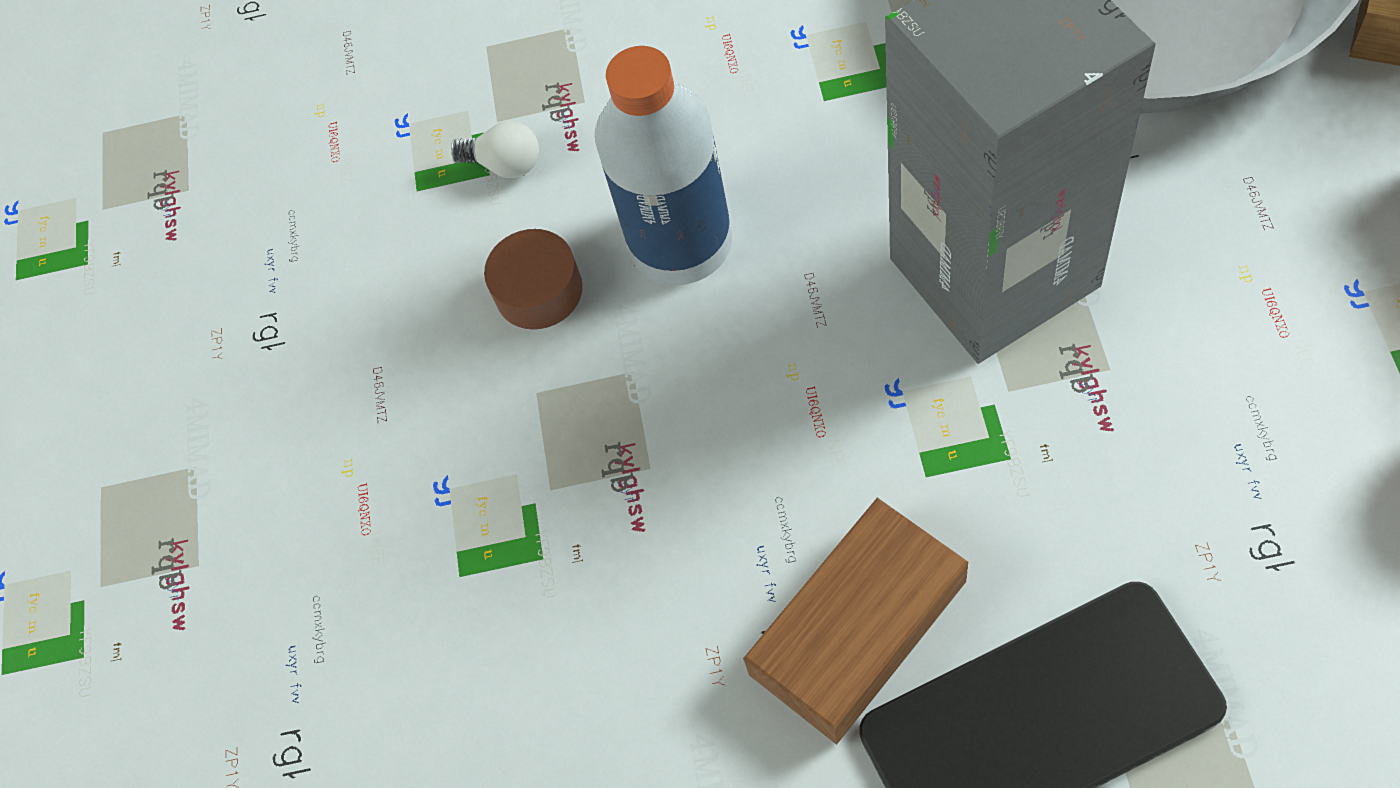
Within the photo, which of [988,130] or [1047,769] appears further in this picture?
[1047,769]

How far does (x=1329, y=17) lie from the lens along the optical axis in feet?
2.60

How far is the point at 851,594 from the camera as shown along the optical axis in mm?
689

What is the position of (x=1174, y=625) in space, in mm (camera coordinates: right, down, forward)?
(215, 105, 688)

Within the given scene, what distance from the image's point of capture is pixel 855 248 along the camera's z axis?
2.642ft

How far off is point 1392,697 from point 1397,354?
172mm

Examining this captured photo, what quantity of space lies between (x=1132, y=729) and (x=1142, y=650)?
3.7 centimetres

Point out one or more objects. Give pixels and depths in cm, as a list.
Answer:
- box [1008,155]: 61.0 cm
- phone [1053,704]: 67.9 cm

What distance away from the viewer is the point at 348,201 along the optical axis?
860 millimetres

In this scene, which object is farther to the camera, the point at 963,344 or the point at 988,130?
the point at 963,344

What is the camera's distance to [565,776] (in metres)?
0.70

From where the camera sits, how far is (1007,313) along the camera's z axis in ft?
2.41

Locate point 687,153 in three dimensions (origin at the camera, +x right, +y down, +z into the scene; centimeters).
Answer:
(-0.6, -11.4, 71.8)

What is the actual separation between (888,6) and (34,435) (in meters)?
0.53

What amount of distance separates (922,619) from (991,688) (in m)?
0.04

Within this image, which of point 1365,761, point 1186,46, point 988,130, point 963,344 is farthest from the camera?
point 1186,46

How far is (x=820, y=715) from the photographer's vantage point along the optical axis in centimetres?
66.7

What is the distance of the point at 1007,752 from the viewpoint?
0.67m
